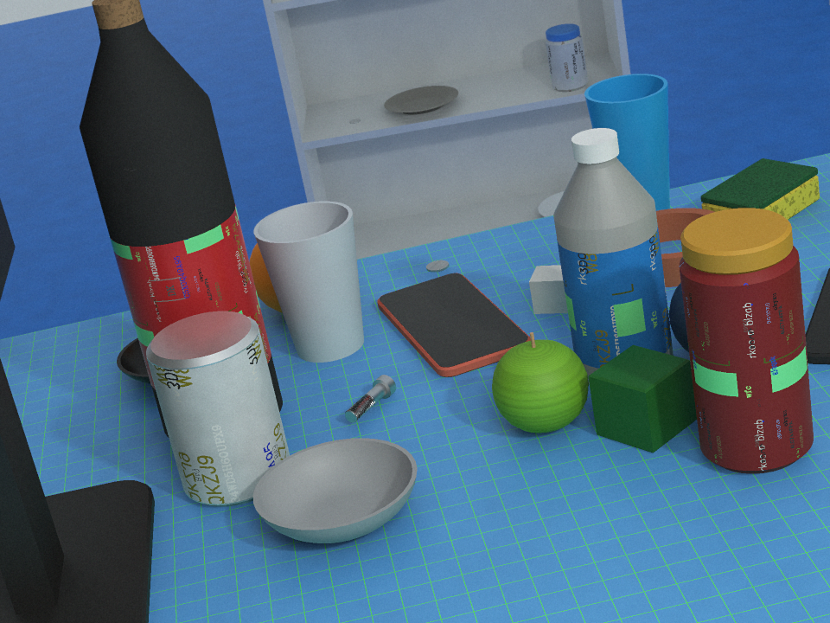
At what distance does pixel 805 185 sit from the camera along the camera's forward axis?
131.4cm

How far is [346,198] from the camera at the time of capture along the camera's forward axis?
10.916 feet

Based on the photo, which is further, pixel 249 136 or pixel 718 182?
pixel 249 136

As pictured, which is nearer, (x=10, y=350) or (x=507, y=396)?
(x=507, y=396)

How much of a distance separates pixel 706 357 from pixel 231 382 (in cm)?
29.5

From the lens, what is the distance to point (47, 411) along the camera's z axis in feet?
4.056

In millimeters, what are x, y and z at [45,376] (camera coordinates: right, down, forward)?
(-293, 52, 1292)

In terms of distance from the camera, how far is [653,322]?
1.099 m

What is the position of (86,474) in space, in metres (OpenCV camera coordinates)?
(-0.229, 0.114, 1.137)

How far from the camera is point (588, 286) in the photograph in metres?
1.086

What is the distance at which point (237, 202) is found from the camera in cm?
363.1

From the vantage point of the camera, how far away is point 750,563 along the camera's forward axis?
911 millimetres

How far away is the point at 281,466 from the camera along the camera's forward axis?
1048 mm

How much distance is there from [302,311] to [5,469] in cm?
32.3

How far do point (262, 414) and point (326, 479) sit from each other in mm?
60

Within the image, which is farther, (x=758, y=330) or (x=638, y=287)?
(x=638, y=287)

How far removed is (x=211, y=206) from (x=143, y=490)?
0.194 metres
